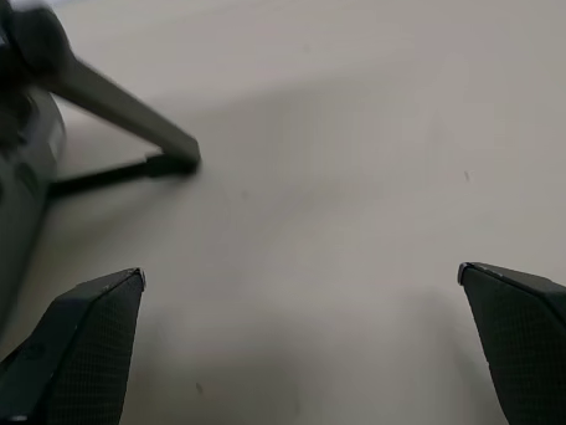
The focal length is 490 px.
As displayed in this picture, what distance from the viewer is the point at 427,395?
100mm

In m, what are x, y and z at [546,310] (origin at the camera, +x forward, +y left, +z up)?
(0.075, -0.039, -0.015)

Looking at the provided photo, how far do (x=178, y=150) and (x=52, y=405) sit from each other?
10.7 centimetres

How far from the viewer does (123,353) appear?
8.4 cm

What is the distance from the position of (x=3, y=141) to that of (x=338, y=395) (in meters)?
0.086

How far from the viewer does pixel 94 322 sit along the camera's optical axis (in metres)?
0.072

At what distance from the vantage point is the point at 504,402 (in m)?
0.087

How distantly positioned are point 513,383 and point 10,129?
0.104 meters

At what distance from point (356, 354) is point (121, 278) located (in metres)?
0.056

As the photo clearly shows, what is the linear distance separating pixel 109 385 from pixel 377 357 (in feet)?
0.193

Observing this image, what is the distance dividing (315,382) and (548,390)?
48 millimetres

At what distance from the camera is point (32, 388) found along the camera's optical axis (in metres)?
0.058

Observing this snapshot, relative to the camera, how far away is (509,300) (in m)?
0.086

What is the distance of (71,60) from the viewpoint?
10.0cm

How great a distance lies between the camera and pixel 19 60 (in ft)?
0.295

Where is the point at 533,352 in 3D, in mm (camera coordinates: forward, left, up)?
(77, -39, -22)

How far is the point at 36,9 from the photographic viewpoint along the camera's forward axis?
0.303 feet

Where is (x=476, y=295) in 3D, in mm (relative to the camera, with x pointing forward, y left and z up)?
(97, -37, -16)
